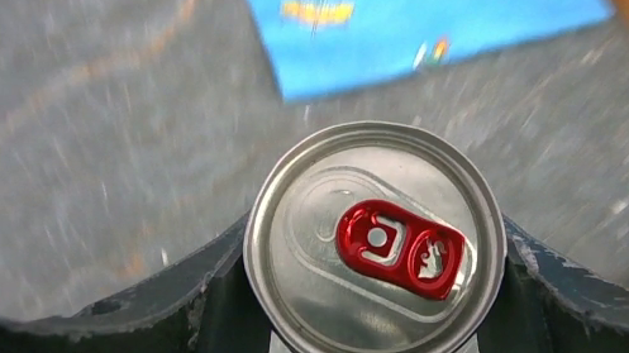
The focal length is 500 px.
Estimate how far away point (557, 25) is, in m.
0.405
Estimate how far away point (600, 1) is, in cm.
42.3
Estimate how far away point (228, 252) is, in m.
0.102
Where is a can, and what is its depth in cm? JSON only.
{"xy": [373, 239], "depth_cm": 9.7}
